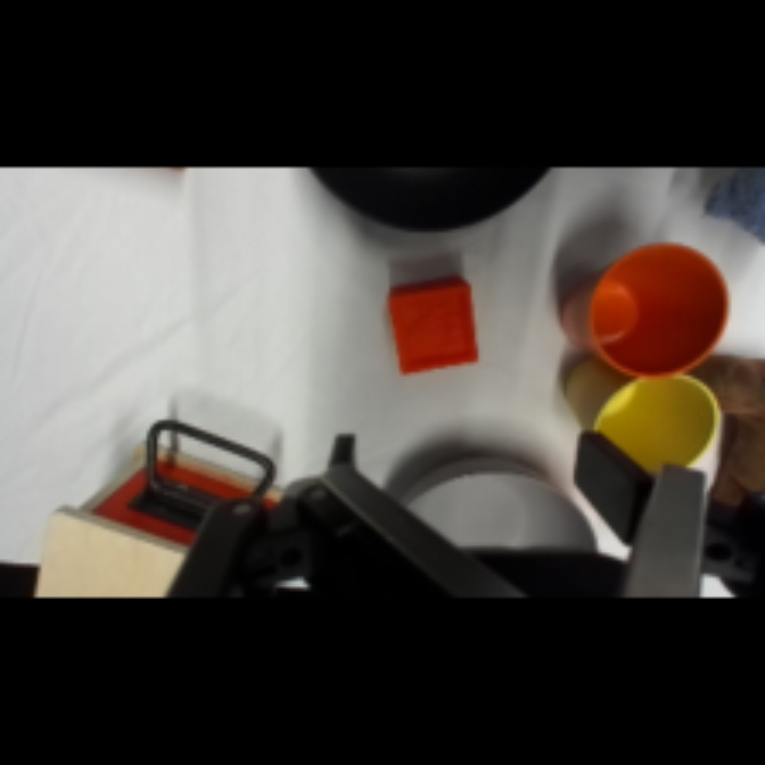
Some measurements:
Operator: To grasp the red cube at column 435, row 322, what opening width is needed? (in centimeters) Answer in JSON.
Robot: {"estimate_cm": 5.4}
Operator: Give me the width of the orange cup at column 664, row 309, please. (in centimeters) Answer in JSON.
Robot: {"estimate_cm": 9.1}
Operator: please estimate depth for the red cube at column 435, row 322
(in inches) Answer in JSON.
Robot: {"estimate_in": 11.3}
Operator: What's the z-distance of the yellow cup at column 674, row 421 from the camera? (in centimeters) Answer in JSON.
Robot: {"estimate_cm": 30.5}
